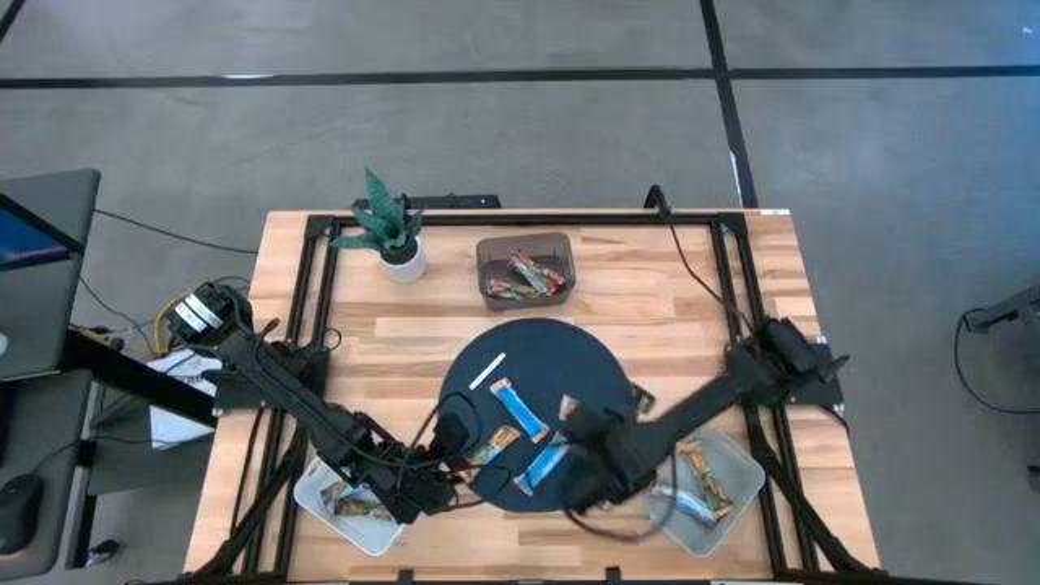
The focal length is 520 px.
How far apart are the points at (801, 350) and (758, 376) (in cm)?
8.8
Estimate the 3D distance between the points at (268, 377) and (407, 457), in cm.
23.5
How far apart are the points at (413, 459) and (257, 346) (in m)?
0.281
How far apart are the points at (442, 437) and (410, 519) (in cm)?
13.8
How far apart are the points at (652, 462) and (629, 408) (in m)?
0.187
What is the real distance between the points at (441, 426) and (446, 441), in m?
0.028
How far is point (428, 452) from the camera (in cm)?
81.5
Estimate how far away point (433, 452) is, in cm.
81.7
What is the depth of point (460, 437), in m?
0.791
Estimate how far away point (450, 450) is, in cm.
79.4
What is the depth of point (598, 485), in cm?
68.9
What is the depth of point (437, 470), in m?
0.753
